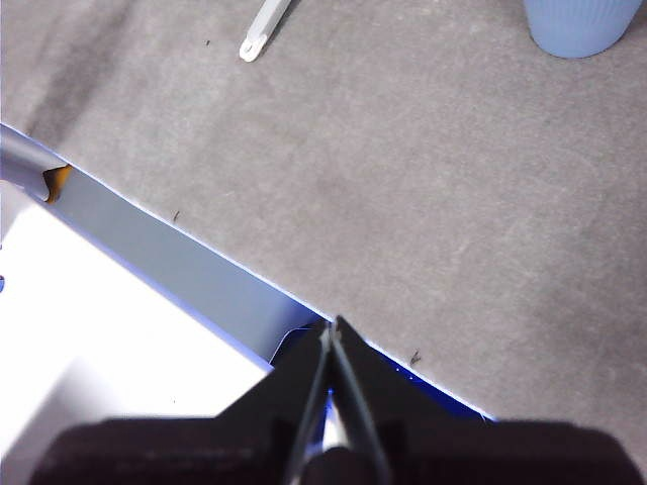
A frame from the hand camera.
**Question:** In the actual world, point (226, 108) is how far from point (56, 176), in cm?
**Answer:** 153.4

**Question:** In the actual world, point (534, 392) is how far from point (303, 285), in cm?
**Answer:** 15.3

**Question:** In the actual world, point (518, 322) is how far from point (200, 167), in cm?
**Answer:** 26.3

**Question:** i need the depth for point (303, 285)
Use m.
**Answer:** 0.313

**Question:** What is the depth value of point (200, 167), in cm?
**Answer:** 37.1

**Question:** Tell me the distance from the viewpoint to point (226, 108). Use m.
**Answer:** 0.375

